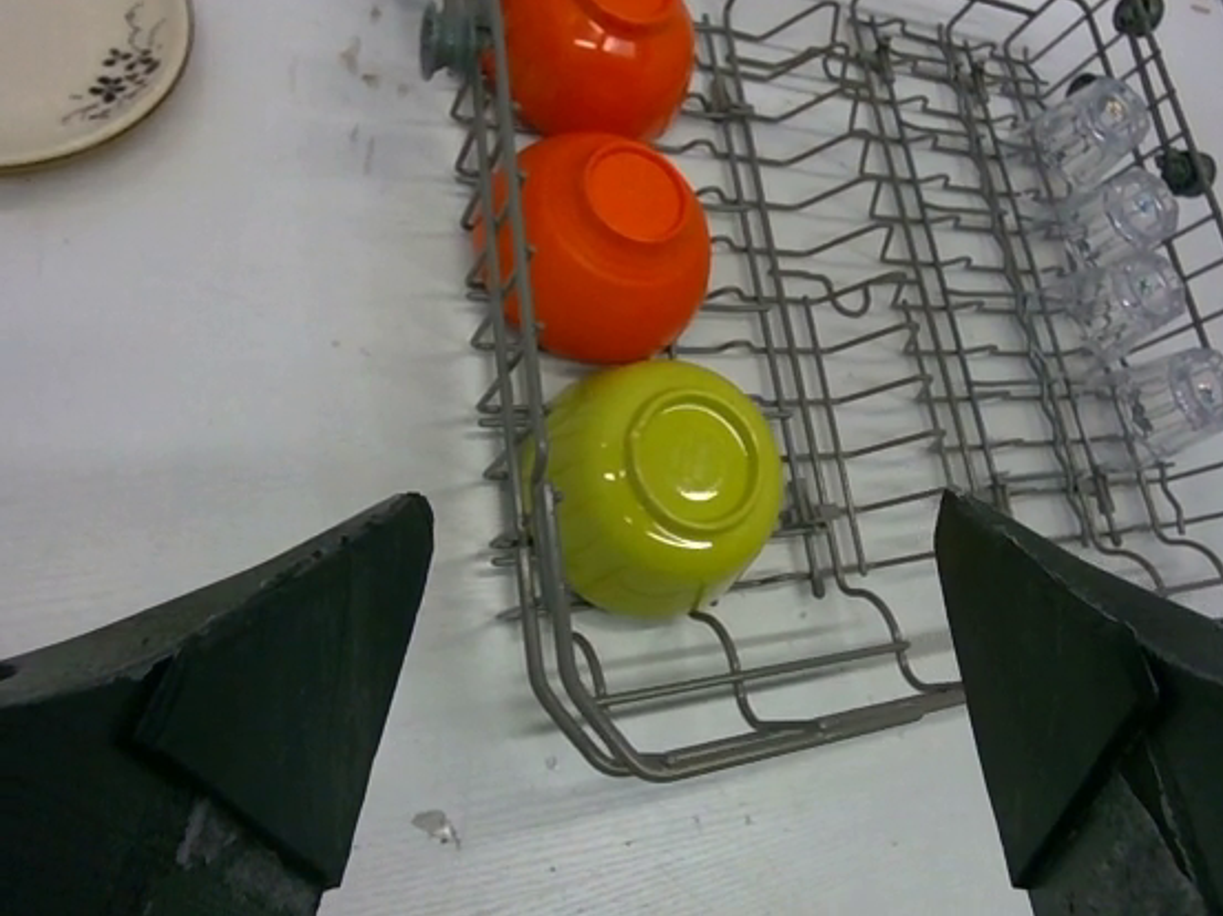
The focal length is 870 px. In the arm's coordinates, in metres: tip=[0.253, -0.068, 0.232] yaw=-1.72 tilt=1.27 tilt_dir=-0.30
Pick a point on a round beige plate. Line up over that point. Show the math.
Round beige plate: pixel (96, 7)
Going straight down, the gripper lands at: (438, 664)
Offset right in the picture ≈ -0.166 m
Offset up in the picture ≈ 0.242 m
Picture right, in the arm's axes = (cos(yaw), sin(yaw)) = (cos(-1.72), sin(-1.72)) = (-0.149, -0.989)
Picture up, in the arm's axes = (-sin(yaw), cos(yaw)) = (0.989, -0.149)
Move = offset right × picture right + offset up × picture up = -0.166 × (-0.149, -0.989) + 0.242 × (0.989, -0.149) = (0.264, 0.128) m
Goal = tip + move = (0.253, -0.068) + (0.264, 0.128) = (0.517, 0.060) m
Distance to move = √(0.264² + 0.128²) = 0.293 m
Lined up already (within 0.02 m)? 0.293 ≥ 0.02, so no
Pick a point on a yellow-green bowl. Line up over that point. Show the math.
Yellow-green bowl: pixel (666, 461)
Going straight down, the gripper lands at: (438, 664)
Offset right in the picture ≈ 0.067 m
Offset up in the picture ≈ 0.073 m
Picture right, in the arm's axes = (cos(yaw), sin(yaw)) = (cos(-1.72), sin(-1.72)) = (-0.149, -0.989)
Picture up, in the arm's axes = (-sin(yaw), cos(yaw)) = (0.989, -0.149)
Move = offset right × picture right + offset up × picture up = 0.067 × (-0.149, -0.989) + 0.073 × (0.989, -0.149) = (0.062, -0.077) m
Goal = tip + move = (0.253, -0.068) + (0.062, -0.077) = (0.315, -0.145) m
Distance to move = √(0.062² + (-0.077)²) = 0.099 m
Lined up already (within 0.02 m)? 0.099 ≥ 0.02, so no
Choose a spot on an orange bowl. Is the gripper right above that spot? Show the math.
Orange bowl: pixel (591, 5)
Going straight down, the gripper lands at: (438, 664)
Offset right in the picture ≈ 0.020 m
Offset up in the picture ≈ 0.276 m
Picture right, in the arm's axes = (cos(yaw), sin(yaw)) = (cos(-1.72), sin(-1.72)) = (-0.149, -0.989)
Picture up, in the arm's axes = (-sin(yaw), cos(yaw)) = (0.989, -0.149)
Move = offset right × picture right + offset up × picture up = 0.020 × (-0.149, -0.989) + 0.276 × (0.989, -0.149) = (0.270, -0.061) m
Goal = tip + move = (0.253, -0.068) + (0.270, -0.061) = (0.523, -0.129) m
Distance to move = √(0.270² + (-0.061)²) = 0.277 m
Lined up (within 0.02 m)? 0.277 ≥ 0.02, so no
